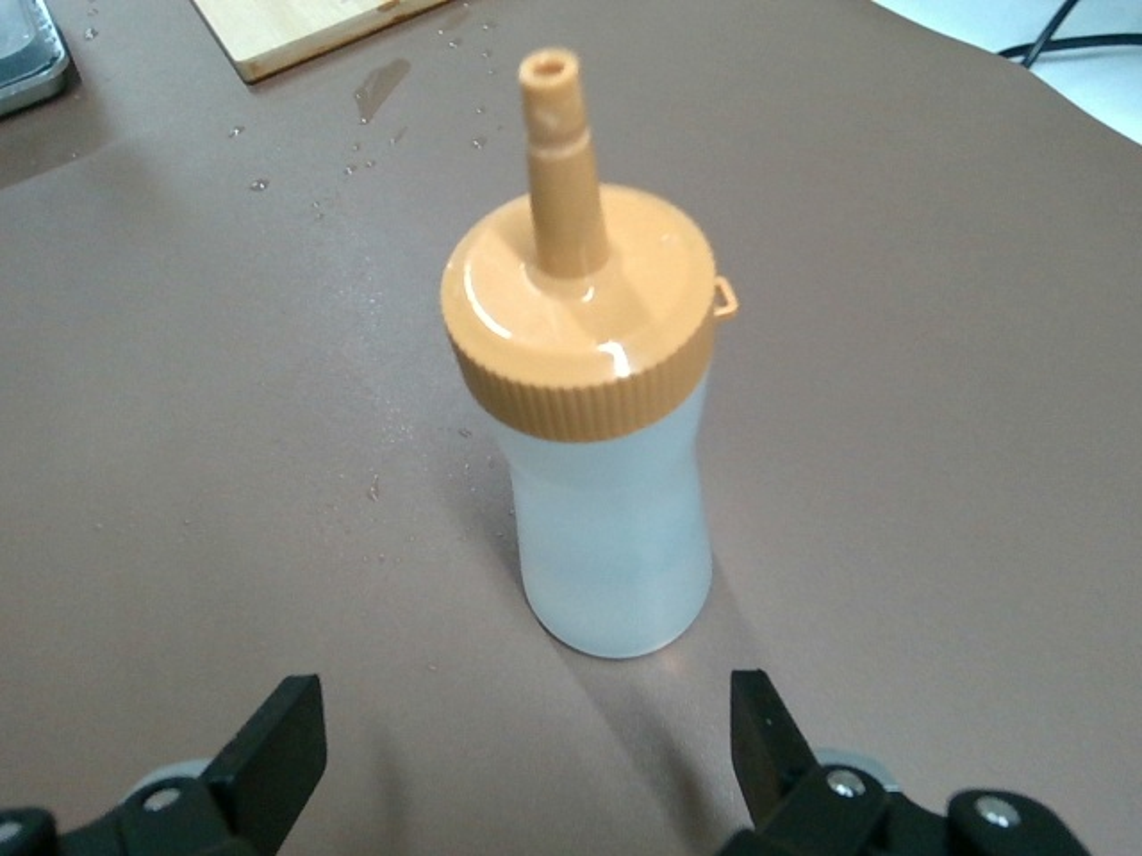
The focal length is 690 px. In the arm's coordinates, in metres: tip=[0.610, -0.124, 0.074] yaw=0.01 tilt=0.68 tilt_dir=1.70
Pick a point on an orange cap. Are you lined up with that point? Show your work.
Orange cap: pixel (584, 295)
Spot straight below the gripper: (566, 733)
Error right in the picture ≈ 0.020 m
Error up in the picture ≈ 0.050 m
Picture right, in the arm's axes = (cos(yaw), sin(yaw)) = (cos(0.01), sin(0.01)) = (1.000, 0.010)
Picture up, in the arm's axes = (-sin(yaw), cos(yaw)) = (-0.010, 1.000)
Move = error right × picture right + error up × picture up = 0.020 × (1.000, 0.010) + 0.050 × (-0.010, 1.000) = (0.019, 0.050) m
Target = tip + move = (0.610, -0.124) + (0.019, 0.050) = (0.629, -0.074) m
Length of the move = √(0.019² + 0.050²) = 0.053 m
Lined up (within 0.02 m)? 0.053 ≥ 0.02, so no
